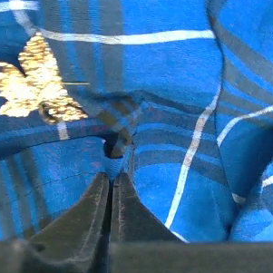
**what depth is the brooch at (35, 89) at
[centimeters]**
13.6 centimeters.

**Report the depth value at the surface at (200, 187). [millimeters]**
175 millimeters.

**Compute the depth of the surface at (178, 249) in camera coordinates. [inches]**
1.3 inches.

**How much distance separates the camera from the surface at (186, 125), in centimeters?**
16.4 centimeters.

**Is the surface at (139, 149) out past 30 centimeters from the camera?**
No.

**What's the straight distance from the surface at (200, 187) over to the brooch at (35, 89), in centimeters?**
9.0 centimeters.

